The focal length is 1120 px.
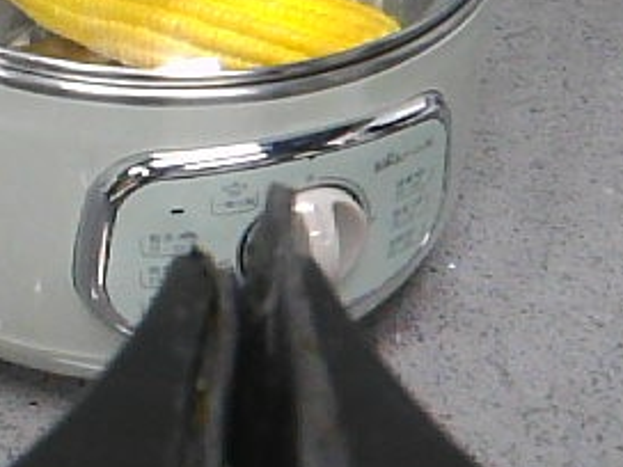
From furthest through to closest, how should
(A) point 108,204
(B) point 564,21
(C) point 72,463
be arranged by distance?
(B) point 564,21 → (A) point 108,204 → (C) point 72,463

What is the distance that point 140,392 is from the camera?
0.297 feet

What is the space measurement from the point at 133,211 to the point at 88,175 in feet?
0.052

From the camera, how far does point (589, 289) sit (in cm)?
44.7

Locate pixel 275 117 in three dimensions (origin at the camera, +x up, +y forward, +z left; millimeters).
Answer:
(31, 302, 10)

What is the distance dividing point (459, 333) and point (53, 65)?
0.198 metres

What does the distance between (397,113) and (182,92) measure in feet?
0.223

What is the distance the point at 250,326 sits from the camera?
0.120 m

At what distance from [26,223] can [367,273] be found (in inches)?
4.16

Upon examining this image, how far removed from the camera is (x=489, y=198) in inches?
18.81

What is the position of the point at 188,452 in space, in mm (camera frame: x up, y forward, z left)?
(-15, 83, 9)

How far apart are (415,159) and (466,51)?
0.038 meters

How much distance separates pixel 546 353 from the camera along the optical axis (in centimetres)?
42.2

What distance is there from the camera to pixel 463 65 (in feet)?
1.139

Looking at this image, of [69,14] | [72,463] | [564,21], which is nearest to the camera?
[72,463]

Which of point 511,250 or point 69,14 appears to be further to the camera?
point 511,250

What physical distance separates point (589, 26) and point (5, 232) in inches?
14.42

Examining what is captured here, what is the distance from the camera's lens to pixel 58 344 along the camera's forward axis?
1.139 feet

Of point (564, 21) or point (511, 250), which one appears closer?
point (511, 250)

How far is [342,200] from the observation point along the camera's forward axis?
0.321 m

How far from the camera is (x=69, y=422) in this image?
0.085 m

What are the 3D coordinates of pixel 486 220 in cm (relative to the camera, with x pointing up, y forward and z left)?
(0.6, 46.7, -7.1)

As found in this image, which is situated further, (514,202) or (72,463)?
(514,202)
